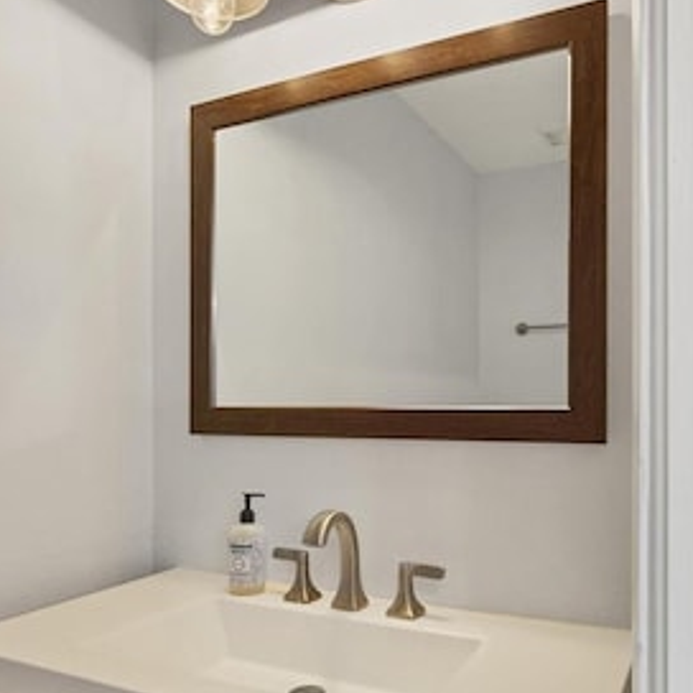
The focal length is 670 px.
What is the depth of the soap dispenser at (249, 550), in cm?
126.4
